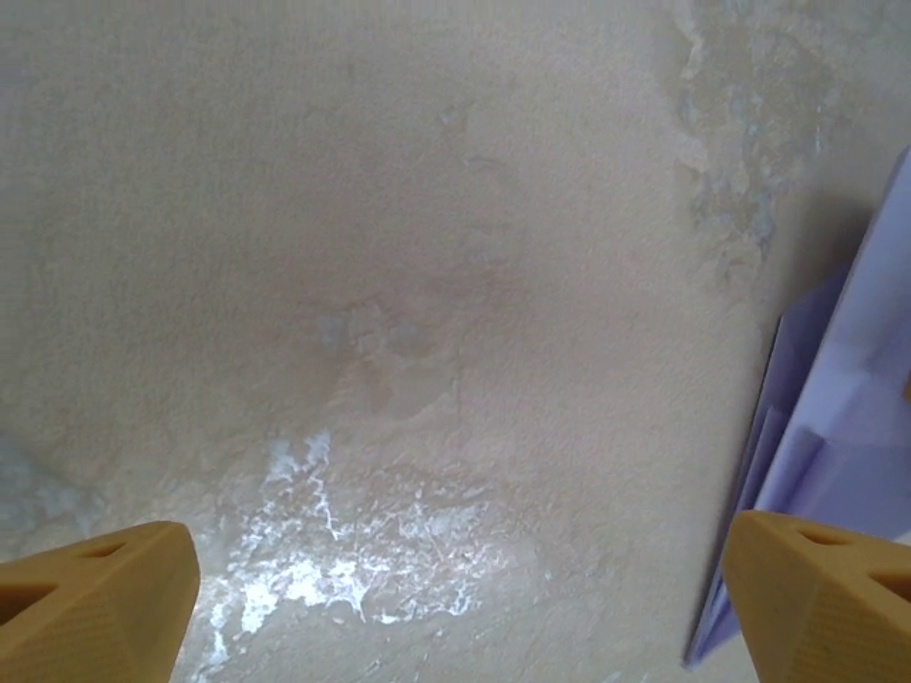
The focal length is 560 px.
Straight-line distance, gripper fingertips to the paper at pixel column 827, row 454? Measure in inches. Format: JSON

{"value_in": 7.2}

